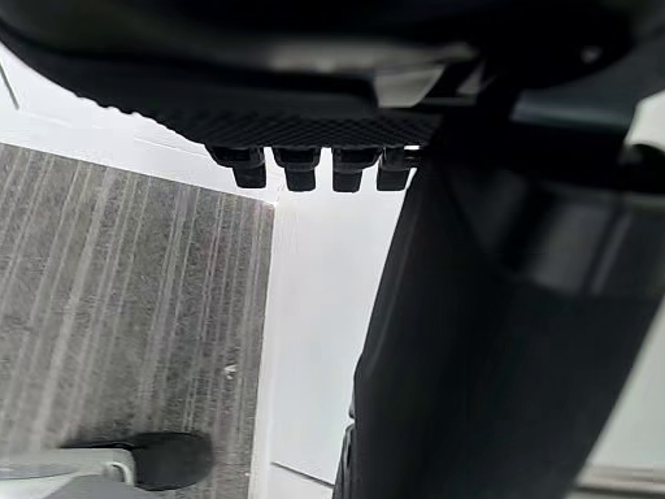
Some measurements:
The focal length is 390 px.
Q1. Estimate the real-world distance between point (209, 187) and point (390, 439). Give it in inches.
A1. about 26.9 inches

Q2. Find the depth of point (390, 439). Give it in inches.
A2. about 2.4 inches

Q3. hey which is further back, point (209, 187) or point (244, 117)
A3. point (209, 187)

